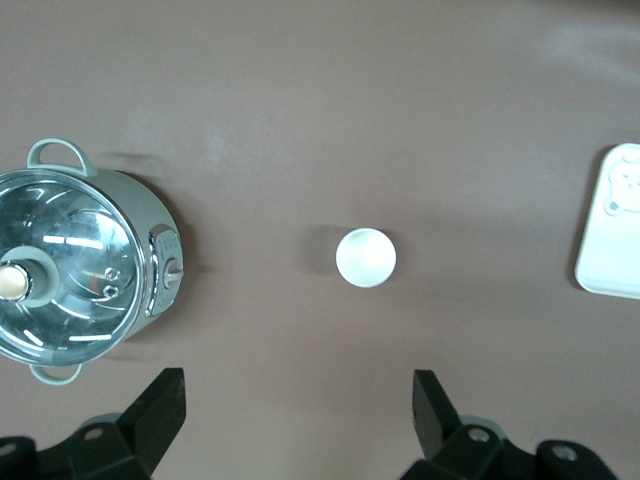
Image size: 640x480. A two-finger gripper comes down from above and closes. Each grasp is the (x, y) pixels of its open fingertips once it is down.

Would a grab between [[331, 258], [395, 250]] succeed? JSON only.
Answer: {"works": true}

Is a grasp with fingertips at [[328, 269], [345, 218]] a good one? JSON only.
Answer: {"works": false, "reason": "slips"}

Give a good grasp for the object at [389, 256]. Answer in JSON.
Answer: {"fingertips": [[334, 268], [392, 238]]}

